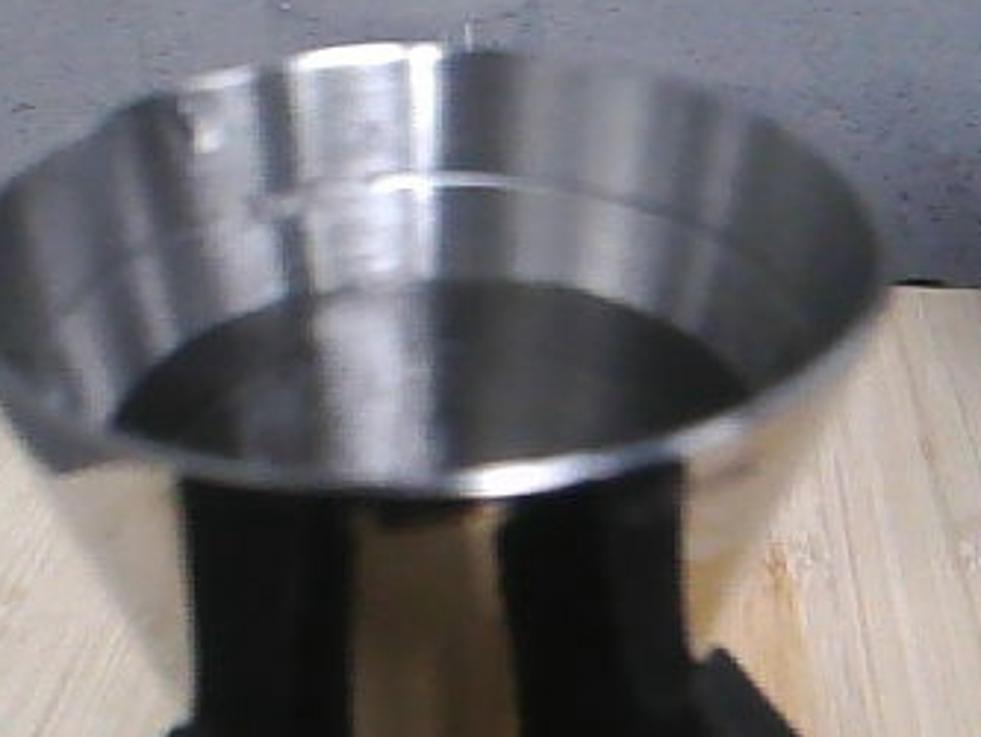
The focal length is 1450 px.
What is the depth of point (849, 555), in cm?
22.6
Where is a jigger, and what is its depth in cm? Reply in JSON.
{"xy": [408, 361], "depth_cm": 9.3}
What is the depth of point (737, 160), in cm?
8.5
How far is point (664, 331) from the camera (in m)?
0.09
